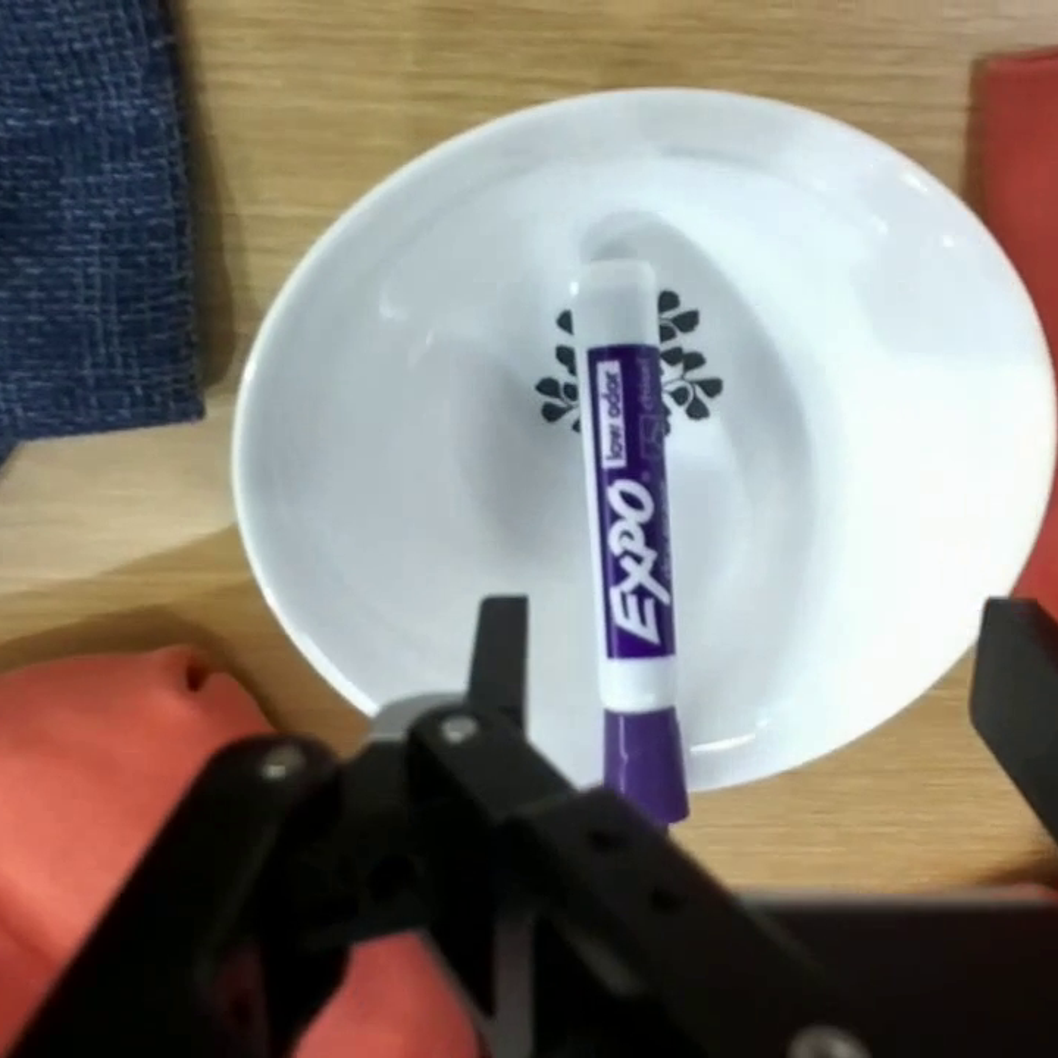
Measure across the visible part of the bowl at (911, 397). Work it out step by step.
Real span ≈ 14.3 cm
Opposite edges: (272, 306), (1026, 559)
Apparent span = √((1026 - 272)² + (559 - 306)²) = 795 px
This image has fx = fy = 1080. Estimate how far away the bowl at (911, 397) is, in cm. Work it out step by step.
Depth = focal length × real span / apparent span = 1080 × 14.3 / 795 = 19.4 cm
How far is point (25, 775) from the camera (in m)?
0.274
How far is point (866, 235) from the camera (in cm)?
18.7
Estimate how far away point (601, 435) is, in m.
0.221
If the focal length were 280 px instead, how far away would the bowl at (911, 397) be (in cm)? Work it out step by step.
Depth = focal length × real span / apparent span = 280 × 14.3 / 795 = 5.0 cm
